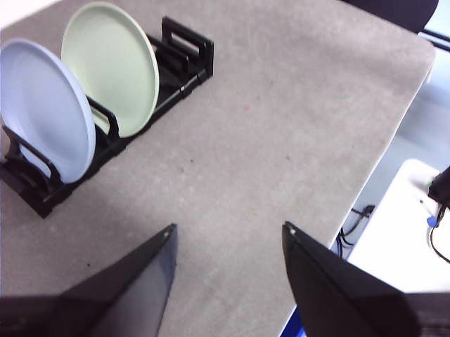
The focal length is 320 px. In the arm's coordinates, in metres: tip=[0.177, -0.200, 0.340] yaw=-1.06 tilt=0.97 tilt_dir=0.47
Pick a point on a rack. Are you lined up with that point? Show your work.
Rack: pixel (36, 191)
Going straight down, the gripper lands: below the image
Gap right in the image ≈ -0.261 m
Gap up in the image ≈ 0.191 m
Image right, in the arm's axes = (cos(yaw), sin(yaw)) = (cos(-1.06), sin(-1.06)) = (0.489, -0.872)
Image up, in the arm's axes = (-sin(yaw), cos(yaw)) = (0.872, 0.489)
Move = gap right * image right + gap up * image up = -0.261 * (0.489, -0.872) + 0.191 * (0.872, 0.489) = (0.039, 0.321) m
Target = tip + move = (0.177, -0.200) + (0.039, 0.321) = (0.216, 0.121) m
Distance to move = sqrt(0.039^2 + 0.321^2) = 0.323 m
Lined up (within 0.02 m)? 0.323 >= 0.02, so no
